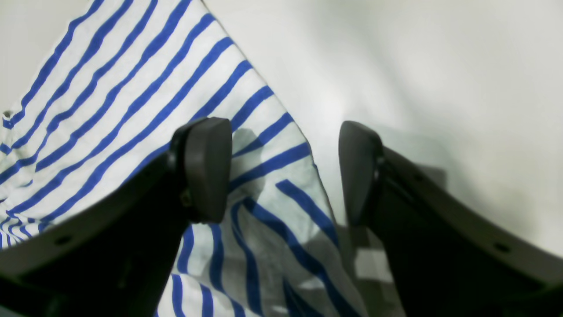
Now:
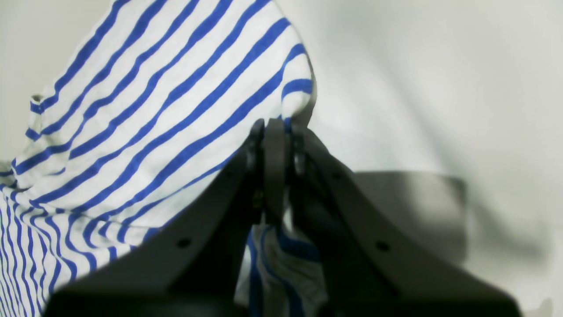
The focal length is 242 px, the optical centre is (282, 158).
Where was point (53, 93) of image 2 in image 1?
[20, 109]
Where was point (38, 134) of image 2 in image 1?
[9, 148]
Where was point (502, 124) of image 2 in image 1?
[417, 134]
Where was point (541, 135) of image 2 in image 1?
[449, 143]
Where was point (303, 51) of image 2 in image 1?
[251, 67]
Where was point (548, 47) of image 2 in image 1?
[454, 67]
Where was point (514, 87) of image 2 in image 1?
[427, 102]
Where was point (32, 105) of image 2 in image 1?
[4, 120]
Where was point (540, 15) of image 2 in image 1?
[447, 39]
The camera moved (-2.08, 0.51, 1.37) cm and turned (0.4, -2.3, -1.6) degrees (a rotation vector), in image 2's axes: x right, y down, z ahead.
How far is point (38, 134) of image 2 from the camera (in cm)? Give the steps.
Same point in image 1: (9, 148)
Lens distortion: too large to triangulate
Estimated depth ≈ 18.6 cm
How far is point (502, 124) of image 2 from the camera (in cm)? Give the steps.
Same point in image 1: (417, 134)
Lens distortion: small
With the camera's turn undone = (417, 134) rotated by (-0.4, 2.3, 1.6) degrees = (431, 139)
Disparity in x = 431 - 502 = -71 px
Pixels from centre = 431 - 282 = 149 px
Depth = (focal length × move right - pixels from centre × move ahead) / disparity = (242 × (-2.08) - 149 × 1.37) / (-71) = (-503.36 - 204.13) / (-71) = -707.49 / (-71) = 10.0 cm
